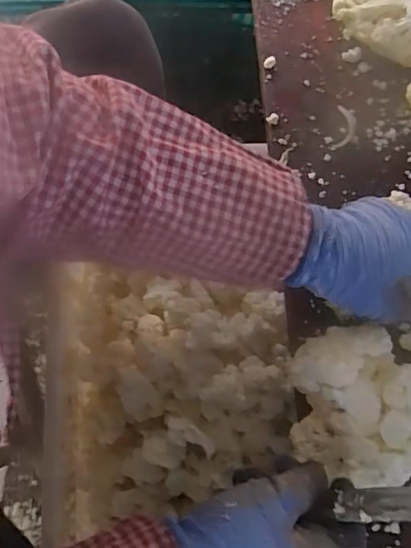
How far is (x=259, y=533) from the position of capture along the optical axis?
13.76 inches

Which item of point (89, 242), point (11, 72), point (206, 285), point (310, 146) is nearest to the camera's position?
point (11, 72)

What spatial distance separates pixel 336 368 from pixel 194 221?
5.84 inches

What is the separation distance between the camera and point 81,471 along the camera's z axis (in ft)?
2.008

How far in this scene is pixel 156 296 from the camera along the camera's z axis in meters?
0.602

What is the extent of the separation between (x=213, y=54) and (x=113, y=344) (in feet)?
1.463

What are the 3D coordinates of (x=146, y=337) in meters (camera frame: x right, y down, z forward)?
(-0.067, 0.068, 0.597)

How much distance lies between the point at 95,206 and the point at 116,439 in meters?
0.389

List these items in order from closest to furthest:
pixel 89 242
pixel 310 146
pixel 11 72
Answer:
pixel 11 72 → pixel 89 242 → pixel 310 146

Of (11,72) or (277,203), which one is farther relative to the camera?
(277,203)

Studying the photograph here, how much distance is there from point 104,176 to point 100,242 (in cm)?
5.4

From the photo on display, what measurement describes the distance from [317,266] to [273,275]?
0.031 metres

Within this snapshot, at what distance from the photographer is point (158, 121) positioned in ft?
1.093

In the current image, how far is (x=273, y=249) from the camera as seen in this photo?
13.96 inches

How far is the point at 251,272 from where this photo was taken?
0.368 metres

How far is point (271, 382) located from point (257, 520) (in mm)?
245

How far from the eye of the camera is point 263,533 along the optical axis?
0.350 meters

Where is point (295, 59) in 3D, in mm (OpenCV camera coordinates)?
(89, -212, 497)

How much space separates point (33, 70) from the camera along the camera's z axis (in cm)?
28.1

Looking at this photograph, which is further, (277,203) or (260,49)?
(260,49)

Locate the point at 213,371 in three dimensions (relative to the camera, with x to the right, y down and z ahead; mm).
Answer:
(7, 101, 579)

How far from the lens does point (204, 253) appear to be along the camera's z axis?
13.87 inches

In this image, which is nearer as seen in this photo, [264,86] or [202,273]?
[202,273]
